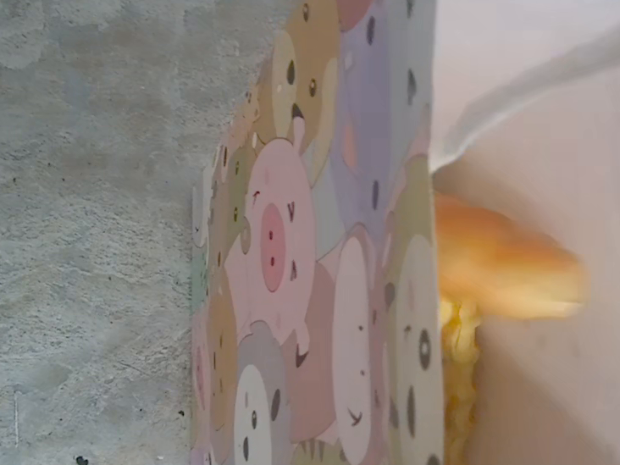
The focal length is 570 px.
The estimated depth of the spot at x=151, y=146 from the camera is 34 cm.
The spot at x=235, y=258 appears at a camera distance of 23 cm.
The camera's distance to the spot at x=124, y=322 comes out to 32 cm.
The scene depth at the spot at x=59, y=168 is 32 cm.
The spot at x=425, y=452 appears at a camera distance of 8 cm.
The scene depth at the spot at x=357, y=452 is 11 cm.
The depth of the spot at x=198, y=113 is 35 cm.
